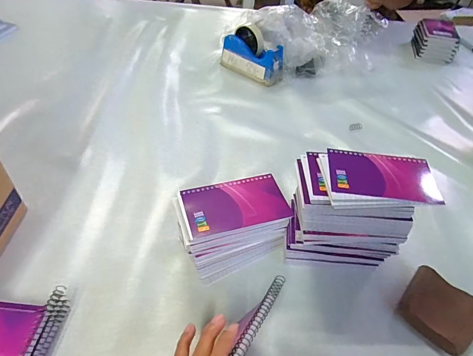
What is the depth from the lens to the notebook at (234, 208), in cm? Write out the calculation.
Edge pixels: (183, 217), (283, 195)
Real size parallel to the image plane: about 13.1 cm
Size in the image = sqrt((283 - 183)^2 + (217 - 195)^2) = 102 px
Focal length: about 330 px
Depth = focal length * real size / size in the image = 330 * 13.1 / 102 = 42.4 cm
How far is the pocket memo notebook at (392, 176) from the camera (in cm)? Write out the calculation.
Edge pixels: (328, 175), (435, 181)
Real size parallel to the image plane: about 13.2 cm
Size in the image = sqrt((435 - 328)^2 + (181 - 175)^2) = 107 px
Depth = focal length * real size / size in the image = 330 * 13.2 / 107 = 40.7 cm
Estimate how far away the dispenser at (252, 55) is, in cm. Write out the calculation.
Edge pixels: (223, 39), (282, 66)
Real size parallel to the image plane: about 16.1 cm
Size in the image = sqrt((282 - 223)^2 + (66 - 39)^2) = 65 px
Depth = focal length * real size / size in the image = 330 * 16.1 / 65 = 81.7 cm
